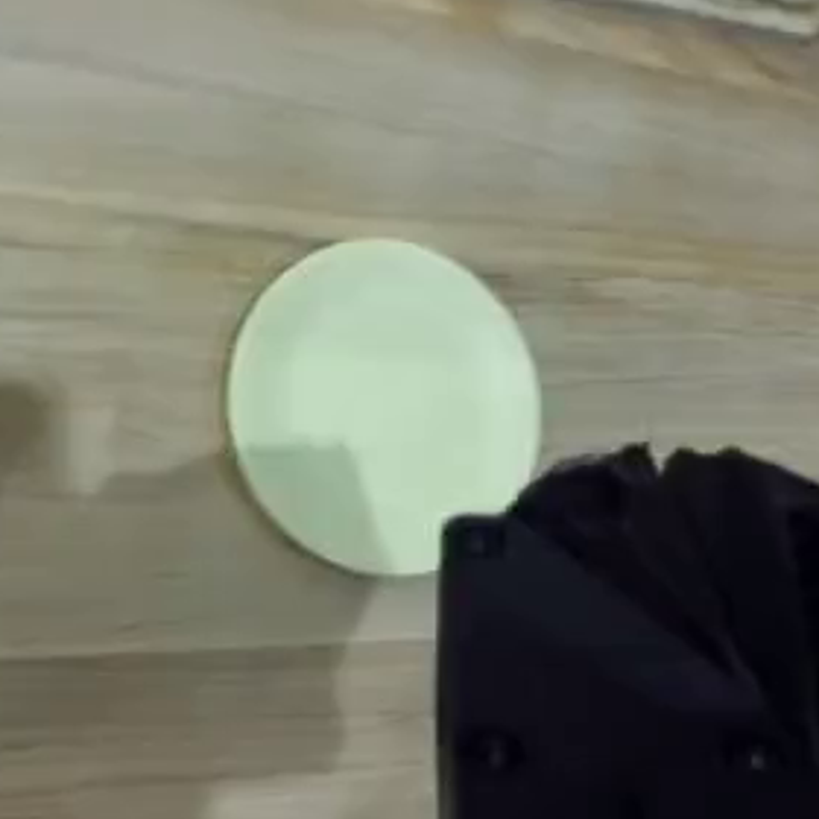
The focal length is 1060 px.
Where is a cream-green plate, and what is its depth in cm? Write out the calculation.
Location: (381, 367)
Opposite edges: (263, 504), (496, 299)
Size in pixels = sqrt((496 - 263)**2 + (504 - 299)**2) = 310 px
Actual size ~ 11.1 cm
Distance from the camera = focal length * actual size / size in pixels = 1060 * 11.1 / 310 = 38.0 cm
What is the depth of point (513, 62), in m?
0.41
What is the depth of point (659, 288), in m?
0.43
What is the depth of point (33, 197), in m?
0.33
